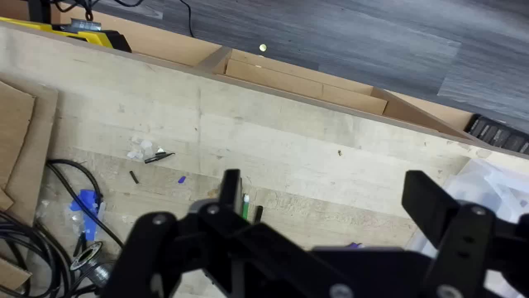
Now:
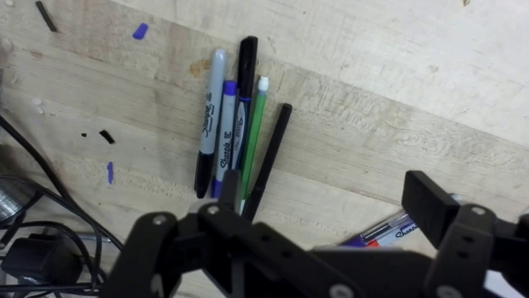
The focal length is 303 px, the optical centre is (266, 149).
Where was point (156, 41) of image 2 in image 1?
[190, 183]
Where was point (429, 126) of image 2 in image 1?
[337, 209]
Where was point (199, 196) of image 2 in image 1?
hidden
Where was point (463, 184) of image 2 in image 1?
[365, 238]
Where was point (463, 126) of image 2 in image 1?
[355, 207]
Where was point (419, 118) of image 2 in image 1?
[331, 206]
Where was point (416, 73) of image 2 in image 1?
[324, 186]
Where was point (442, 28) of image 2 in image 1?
[332, 165]
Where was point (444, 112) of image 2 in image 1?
[344, 202]
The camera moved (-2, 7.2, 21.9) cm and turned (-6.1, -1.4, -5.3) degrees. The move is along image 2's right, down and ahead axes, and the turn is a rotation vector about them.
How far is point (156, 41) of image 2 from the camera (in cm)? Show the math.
Match in image 1: (190, 183)
Lens distortion: small
Corrected for the turn = (190, 183) rotated by (6.1, 1.4, 5.3) degrees = (197, 144)
Parallax in y = 144 - 41 = 103 px
Pixels from centre = 144 - 149 = -5 px
Depth = (focal length * move down - pixels from centre * move ahead) / parallax = (303 * 7.2 - (-5) * 21.9) / 103 = (2181.6 - (-109.5)) / 103 = 2291.1 / 103 = 22.2 cm
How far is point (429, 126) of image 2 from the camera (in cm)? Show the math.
Match in image 1: (337, 209)
Lens distortion: small
Corrected for the turn = (337, 209) rotated by (6.1, 1.4, 5.3) degrees = (339, 183)
Parallax in x = 339 - 429 = -90 px
Pixels from centre = 339 - 266 = 73 px
Depth = (focal length * move right - pixels from centre * move ahead) / parallax = (303 * (-2) - 73 * 21.9) / (-90) = (-606 - 1598.7) / (-90) = -2204.7 / (-90) = 24.5 cm
